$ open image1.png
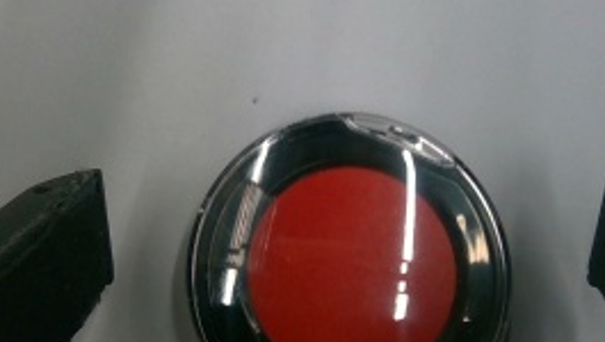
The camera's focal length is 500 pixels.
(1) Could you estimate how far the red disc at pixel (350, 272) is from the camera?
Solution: Approx. 96 mm.
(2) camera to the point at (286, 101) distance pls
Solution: Approx. 113 mm.
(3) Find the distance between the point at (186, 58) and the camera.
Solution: Approx. 115 mm.
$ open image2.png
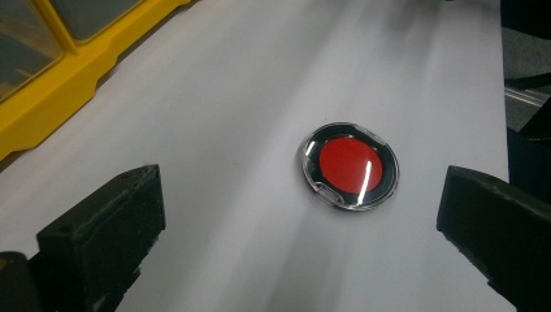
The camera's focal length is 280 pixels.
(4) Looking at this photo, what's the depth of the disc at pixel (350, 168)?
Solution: Approx. 176 mm.
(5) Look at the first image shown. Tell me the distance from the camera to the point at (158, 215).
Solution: Approx. 106 mm.
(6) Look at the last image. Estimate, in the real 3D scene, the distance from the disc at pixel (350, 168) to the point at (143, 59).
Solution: Approx. 177 mm.
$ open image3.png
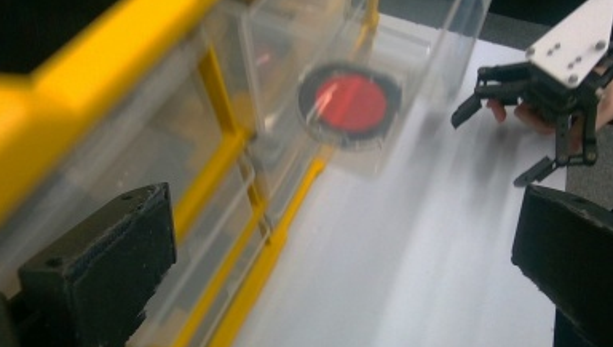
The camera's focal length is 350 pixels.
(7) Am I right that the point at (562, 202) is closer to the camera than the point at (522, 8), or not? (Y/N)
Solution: Y.
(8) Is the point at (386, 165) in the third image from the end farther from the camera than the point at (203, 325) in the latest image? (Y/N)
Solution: N.
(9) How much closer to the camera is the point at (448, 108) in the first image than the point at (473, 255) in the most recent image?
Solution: 264 mm.
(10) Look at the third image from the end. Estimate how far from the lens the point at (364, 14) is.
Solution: Approx. 118 mm.
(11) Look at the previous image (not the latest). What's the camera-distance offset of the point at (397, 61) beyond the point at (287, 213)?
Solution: Approx. 81 mm.
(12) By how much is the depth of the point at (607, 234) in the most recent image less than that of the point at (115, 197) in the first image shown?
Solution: 41 mm.
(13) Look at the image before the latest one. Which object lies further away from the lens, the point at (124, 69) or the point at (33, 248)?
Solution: The point at (124, 69).
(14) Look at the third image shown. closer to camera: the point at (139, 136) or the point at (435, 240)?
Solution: The point at (139, 136).
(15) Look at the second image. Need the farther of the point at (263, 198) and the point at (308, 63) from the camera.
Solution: The point at (308, 63).
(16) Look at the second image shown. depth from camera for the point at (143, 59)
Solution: Approx. 220 mm.
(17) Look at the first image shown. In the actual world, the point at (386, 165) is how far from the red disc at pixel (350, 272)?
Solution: Approx. 23 mm.
